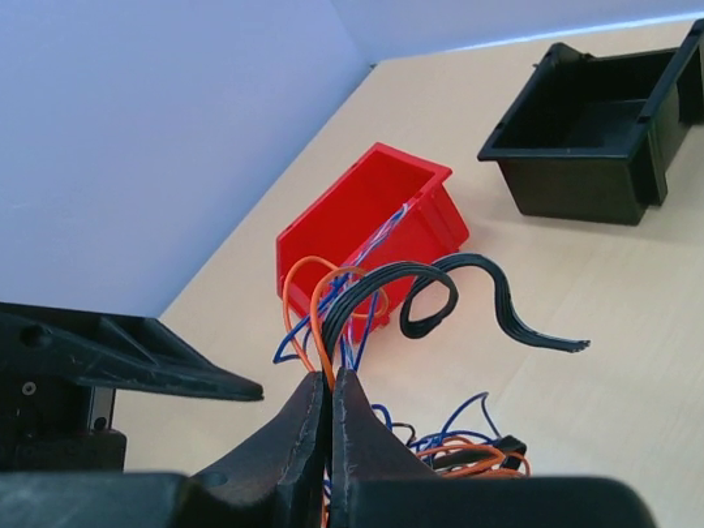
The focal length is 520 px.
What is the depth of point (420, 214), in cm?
42.8
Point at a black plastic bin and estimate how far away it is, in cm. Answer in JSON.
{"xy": [575, 168], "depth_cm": 36.5}
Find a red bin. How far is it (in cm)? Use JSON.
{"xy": [390, 179], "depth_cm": 51.4}
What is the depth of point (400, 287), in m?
0.461
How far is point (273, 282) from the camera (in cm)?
61.6
